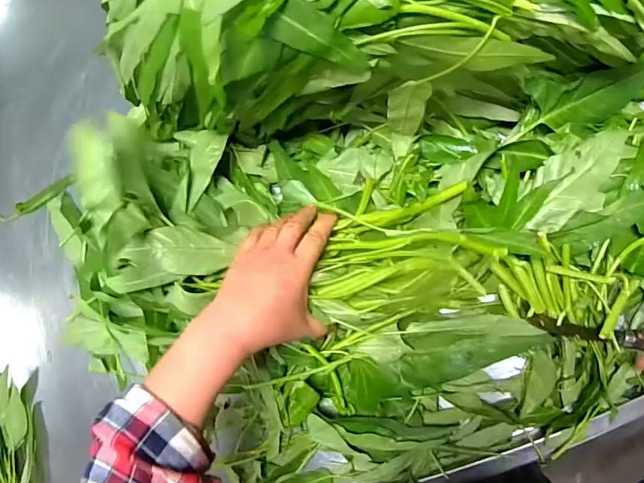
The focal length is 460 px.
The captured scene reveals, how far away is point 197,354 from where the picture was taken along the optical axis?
32.1cm

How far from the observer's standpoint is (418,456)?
1.333 ft

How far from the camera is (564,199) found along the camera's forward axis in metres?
0.374

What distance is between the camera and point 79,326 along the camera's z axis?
0.523 metres

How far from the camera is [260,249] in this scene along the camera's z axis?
1.319 feet

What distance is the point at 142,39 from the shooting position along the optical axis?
1.133 feet

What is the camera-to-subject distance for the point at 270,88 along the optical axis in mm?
341

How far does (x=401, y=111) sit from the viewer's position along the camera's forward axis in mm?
374

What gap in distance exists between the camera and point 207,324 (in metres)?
0.335
